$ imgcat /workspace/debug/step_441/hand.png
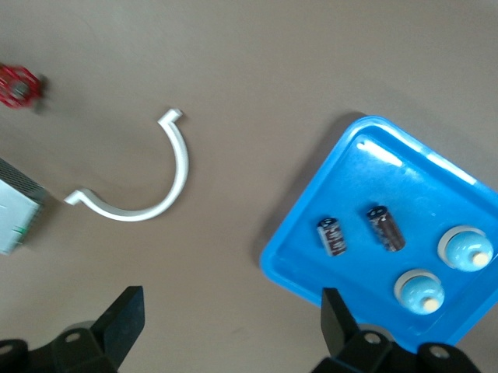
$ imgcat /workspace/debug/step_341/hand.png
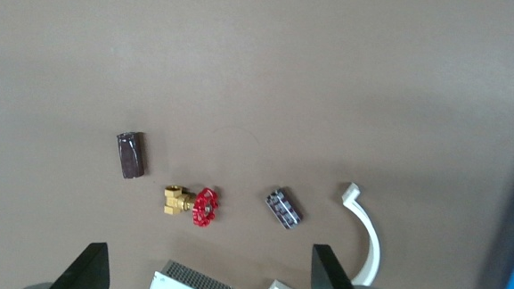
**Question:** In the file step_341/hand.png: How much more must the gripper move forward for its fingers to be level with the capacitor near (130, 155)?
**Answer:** ~310 millimetres

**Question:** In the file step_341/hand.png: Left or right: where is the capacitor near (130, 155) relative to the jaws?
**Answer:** left

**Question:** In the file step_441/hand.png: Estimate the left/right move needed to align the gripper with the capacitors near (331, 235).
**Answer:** right: 118 millimetres

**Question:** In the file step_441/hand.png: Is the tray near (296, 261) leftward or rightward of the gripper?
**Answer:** right

